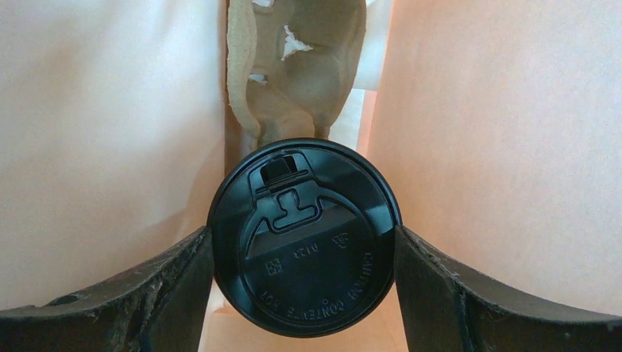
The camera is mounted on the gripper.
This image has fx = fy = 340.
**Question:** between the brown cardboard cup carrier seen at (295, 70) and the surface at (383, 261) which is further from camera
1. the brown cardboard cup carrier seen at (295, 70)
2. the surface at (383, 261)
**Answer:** 1

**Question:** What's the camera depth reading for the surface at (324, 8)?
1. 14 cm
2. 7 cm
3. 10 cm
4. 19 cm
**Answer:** 4

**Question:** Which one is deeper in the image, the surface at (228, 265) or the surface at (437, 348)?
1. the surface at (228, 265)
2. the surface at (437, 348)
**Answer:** 1

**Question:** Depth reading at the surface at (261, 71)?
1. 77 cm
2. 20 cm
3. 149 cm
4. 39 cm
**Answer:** 2

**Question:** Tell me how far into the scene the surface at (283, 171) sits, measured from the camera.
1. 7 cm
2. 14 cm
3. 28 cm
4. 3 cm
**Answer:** 2

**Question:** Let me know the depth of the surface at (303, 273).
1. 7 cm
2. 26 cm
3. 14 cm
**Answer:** 3

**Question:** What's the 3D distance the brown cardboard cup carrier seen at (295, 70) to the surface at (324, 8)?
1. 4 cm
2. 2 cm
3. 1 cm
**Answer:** 1

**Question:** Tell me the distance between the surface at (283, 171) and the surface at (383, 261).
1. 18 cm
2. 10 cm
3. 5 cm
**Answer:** 3

